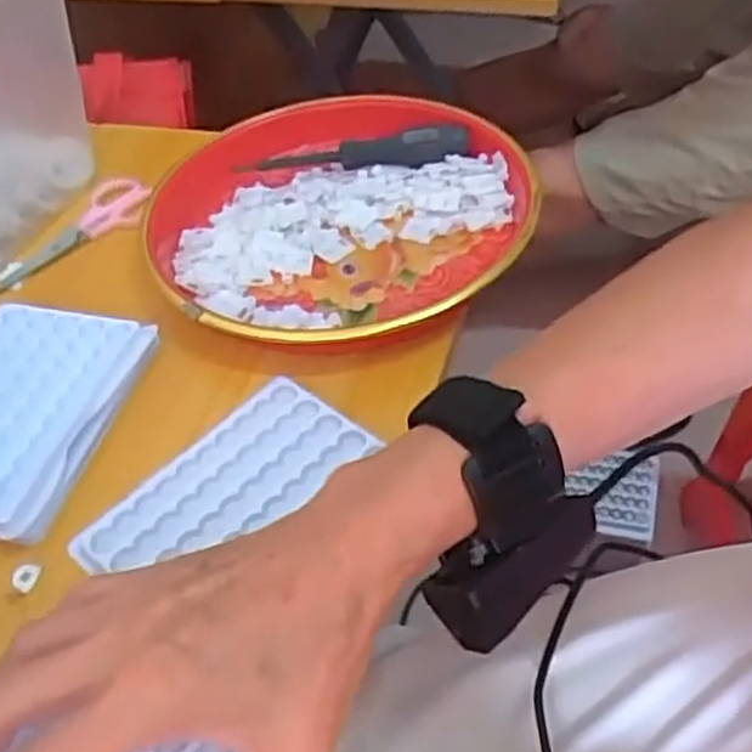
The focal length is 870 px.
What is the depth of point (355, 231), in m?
0.484
